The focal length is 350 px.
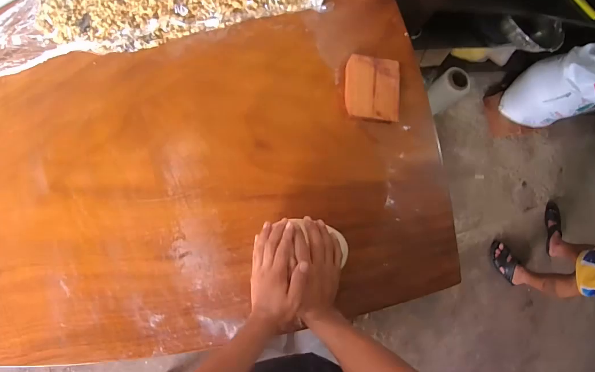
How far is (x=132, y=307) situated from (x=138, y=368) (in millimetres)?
1008

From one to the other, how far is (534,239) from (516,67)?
0.880 meters

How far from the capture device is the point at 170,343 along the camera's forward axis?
1.991ft

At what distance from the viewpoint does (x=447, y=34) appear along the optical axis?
3.488 ft

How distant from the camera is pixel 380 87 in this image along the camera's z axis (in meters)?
0.671

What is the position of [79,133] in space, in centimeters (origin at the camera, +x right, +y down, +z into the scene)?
(-44.4, -11.7, 61.9)

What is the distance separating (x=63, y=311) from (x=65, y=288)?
0.054 m

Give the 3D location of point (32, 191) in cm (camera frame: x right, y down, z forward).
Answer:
(-56.2, 0.0, 59.7)

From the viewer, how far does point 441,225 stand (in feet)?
2.249

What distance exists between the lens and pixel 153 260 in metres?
0.619

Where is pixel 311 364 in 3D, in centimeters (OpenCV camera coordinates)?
(2.6, 28.8, 51.8)

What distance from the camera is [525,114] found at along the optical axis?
1446 millimetres

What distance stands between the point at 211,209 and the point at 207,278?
5.10 inches

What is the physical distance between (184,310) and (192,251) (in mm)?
119

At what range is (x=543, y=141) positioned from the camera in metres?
1.600

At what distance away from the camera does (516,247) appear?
4.968 feet

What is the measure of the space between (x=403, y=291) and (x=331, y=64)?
47.9 cm

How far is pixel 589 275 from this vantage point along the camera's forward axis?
3.110 feet
